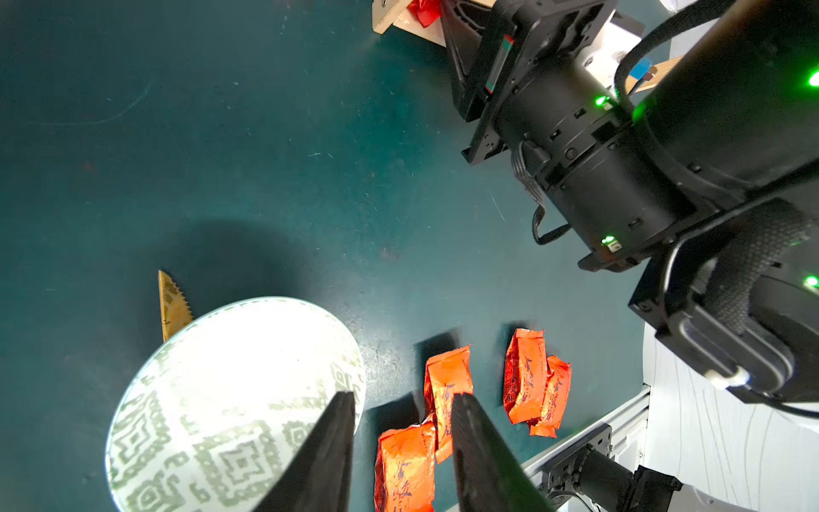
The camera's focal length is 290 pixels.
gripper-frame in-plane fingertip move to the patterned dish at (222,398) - left by 11.2 centimeters, then down by 6.8 centimeters
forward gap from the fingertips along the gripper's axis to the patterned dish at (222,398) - 5.5 centimeters
